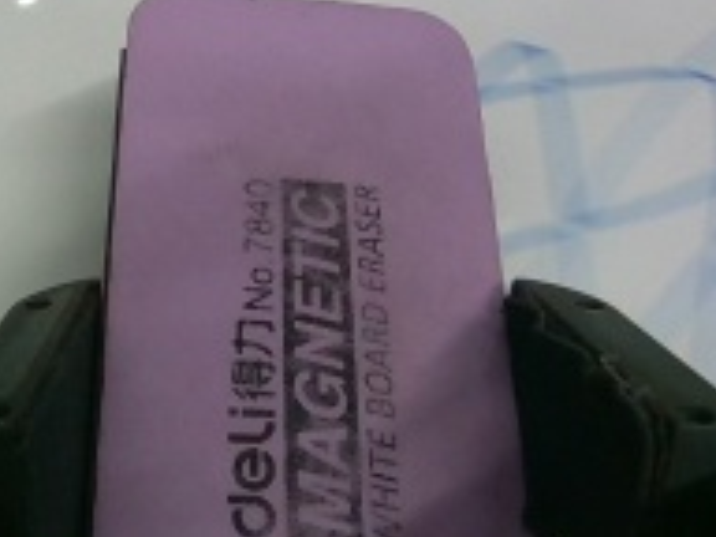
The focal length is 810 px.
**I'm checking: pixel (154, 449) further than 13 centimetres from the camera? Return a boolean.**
False

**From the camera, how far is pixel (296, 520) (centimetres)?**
7.9 centimetres.

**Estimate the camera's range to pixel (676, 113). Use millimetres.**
168 millimetres.

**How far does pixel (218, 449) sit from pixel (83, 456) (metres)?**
0.014 metres.

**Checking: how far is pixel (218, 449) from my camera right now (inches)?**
3.1 inches.

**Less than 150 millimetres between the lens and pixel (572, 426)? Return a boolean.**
True

